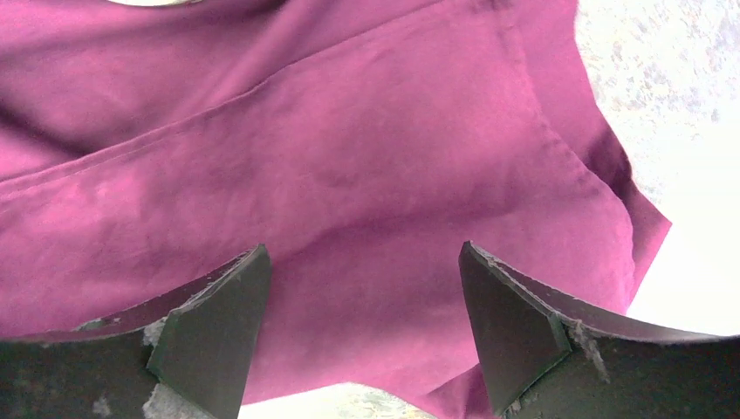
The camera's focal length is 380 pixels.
farther one between pixel <739, 114> and pixel <248, 256>: Pixel <739, 114>.
farther from lens, pixel <79, 389> or pixel <521, 325>: Pixel <521, 325>.
pixel <139, 274> camera depth: 18 centimetres.
depth at pixel <61, 47>: 15 centimetres.
